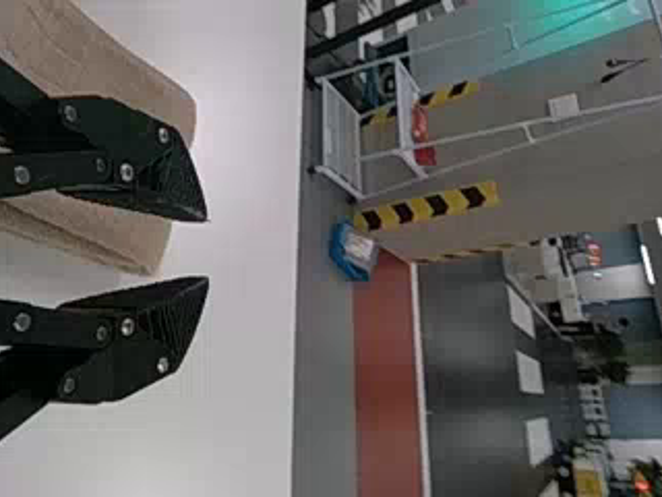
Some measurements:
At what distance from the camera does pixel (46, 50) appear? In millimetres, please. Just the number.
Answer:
358
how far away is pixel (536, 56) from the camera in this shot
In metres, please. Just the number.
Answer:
2.257
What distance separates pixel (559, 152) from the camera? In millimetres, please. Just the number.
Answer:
2016
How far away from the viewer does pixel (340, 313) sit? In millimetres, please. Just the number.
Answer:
2251
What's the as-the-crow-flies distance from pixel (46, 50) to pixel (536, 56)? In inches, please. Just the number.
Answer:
96.4
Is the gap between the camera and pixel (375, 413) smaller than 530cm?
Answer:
Yes.
